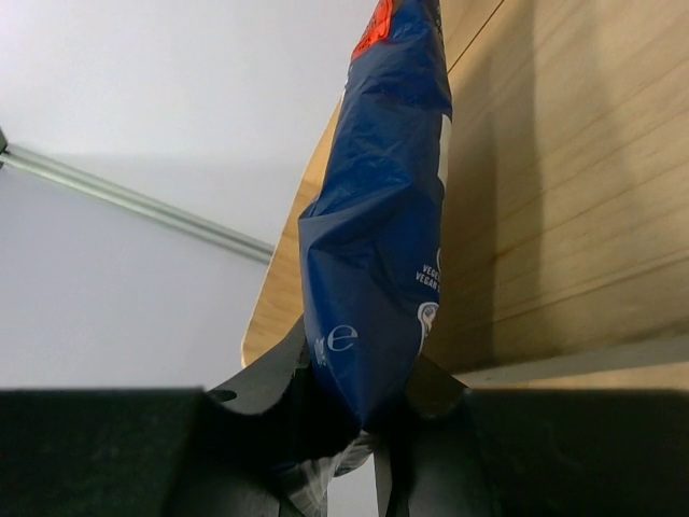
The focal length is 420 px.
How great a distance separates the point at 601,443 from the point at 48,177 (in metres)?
0.894

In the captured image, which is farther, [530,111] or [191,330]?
[191,330]

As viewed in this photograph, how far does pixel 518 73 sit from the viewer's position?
16.6 cm

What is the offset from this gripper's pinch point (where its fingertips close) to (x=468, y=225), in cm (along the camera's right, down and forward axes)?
(4.9, -3.4, 1.8)

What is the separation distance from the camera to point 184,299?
74.4cm

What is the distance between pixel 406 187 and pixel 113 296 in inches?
28.92

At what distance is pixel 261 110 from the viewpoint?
536 mm

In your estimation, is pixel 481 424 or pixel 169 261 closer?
pixel 481 424

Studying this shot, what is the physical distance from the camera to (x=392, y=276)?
94 mm

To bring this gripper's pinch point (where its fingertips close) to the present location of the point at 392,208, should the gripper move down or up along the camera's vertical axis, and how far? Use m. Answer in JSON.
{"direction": "up", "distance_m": 0.032}

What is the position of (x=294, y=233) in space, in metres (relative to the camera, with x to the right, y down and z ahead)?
(-0.047, -0.026, 0.368)

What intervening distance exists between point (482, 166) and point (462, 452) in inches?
5.94

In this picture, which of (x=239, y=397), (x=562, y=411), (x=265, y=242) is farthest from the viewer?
(x=265, y=242)

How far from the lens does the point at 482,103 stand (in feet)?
0.607

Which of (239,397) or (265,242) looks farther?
(265,242)

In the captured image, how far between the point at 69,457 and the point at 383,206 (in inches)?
3.09

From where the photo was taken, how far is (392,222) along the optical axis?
9.9cm

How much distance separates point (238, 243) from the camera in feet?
2.643

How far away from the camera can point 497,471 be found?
0.101 feet

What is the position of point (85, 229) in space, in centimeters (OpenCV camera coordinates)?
(-46.0, -5.8, 72.9)

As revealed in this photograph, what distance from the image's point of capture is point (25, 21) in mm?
493

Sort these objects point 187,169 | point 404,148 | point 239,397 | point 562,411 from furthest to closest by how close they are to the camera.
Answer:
point 187,169, point 404,148, point 239,397, point 562,411

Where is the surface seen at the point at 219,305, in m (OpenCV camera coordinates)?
(-0.234, 0.076, 0.760)

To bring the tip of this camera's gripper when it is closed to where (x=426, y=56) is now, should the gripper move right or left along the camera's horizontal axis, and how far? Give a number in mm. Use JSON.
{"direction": "right", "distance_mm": 26}

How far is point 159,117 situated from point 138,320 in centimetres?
33.6

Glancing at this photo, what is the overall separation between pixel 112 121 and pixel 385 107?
2.050 ft

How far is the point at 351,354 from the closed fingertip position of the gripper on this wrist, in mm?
66
